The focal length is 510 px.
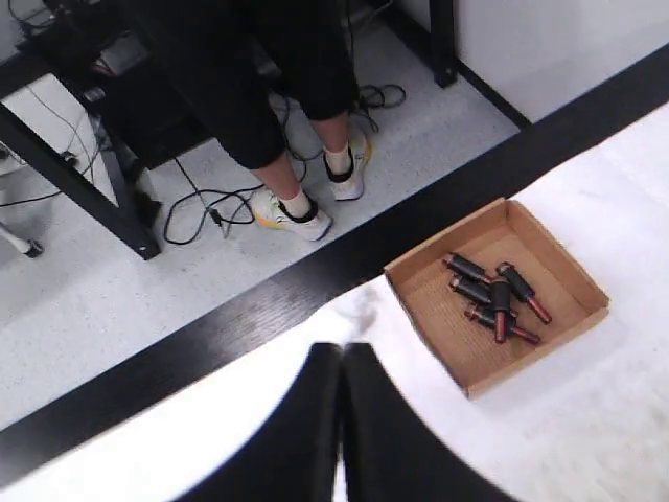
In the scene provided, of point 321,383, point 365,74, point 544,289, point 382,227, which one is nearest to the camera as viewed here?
point 321,383

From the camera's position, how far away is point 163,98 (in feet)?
5.099

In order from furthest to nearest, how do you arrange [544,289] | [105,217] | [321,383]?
1. [105,217]
2. [544,289]
3. [321,383]

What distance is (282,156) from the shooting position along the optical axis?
124.7 cm

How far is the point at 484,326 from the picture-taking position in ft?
1.701

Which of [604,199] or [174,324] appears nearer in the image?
[604,199]

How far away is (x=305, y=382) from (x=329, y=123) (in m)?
1.245

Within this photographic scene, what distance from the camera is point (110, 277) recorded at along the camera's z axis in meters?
1.553

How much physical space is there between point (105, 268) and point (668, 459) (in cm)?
150.5

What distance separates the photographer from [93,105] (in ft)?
4.873

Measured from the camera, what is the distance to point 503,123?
60.68 inches

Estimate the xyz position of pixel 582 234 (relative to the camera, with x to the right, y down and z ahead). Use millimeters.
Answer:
(257, 7, 541)

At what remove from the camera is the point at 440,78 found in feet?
5.571

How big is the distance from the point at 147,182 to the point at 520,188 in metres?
1.406

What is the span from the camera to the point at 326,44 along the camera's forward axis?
1.082 m

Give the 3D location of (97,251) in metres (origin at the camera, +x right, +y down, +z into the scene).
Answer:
(-0.738, 0.071, 1.614)

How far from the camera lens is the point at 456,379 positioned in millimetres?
501

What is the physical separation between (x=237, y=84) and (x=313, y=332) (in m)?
0.627

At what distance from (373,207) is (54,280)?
1.002 meters

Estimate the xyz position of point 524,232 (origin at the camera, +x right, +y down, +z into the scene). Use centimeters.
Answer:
(19.9, 0.4, 54.6)

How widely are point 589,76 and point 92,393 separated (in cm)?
114.1

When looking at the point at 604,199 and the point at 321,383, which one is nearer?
the point at 321,383
